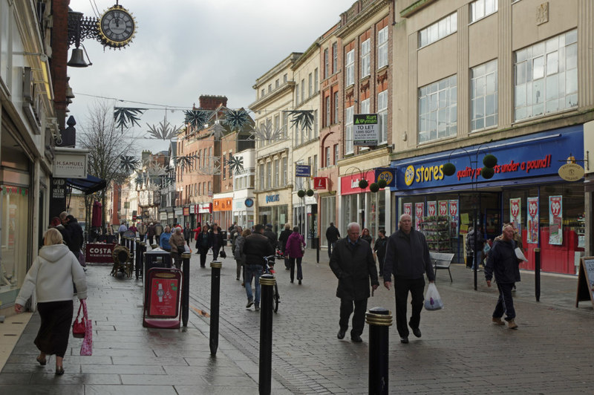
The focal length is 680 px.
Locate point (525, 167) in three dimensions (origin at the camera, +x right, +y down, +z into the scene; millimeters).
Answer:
(7848, -1034, 23344)

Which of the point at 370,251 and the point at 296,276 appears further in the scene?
the point at 296,276

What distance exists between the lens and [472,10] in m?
26.9

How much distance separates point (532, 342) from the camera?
32.3 feet

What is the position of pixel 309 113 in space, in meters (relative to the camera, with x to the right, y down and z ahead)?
(0.61, -3.89, 31.62)

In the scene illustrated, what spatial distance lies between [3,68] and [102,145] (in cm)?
3430

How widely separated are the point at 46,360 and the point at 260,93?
54539 millimetres

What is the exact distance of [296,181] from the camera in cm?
4934

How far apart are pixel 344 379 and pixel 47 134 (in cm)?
1251

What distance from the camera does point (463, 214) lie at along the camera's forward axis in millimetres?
27781

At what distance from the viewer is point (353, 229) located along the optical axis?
10203 mm

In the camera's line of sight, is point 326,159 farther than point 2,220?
Yes

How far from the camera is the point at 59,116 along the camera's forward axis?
24.4 meters

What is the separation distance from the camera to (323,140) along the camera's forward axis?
44594 mm

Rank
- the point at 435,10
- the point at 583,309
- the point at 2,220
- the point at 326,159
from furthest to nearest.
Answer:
the point at 326,159 → the point at 435,10 → the point at 583,309 → the point at 2,220

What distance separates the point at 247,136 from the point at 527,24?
156 ft

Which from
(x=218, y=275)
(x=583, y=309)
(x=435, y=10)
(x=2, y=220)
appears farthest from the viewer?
(x=435, y=10)

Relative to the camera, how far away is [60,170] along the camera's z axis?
19375 millimetres

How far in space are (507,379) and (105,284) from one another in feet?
42.6

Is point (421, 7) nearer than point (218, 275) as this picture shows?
No

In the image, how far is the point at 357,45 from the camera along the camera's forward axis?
38.7 metres

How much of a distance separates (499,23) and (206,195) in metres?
57.5

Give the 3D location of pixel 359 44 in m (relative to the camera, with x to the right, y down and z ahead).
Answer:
(3.55, -8.69, 38.47)
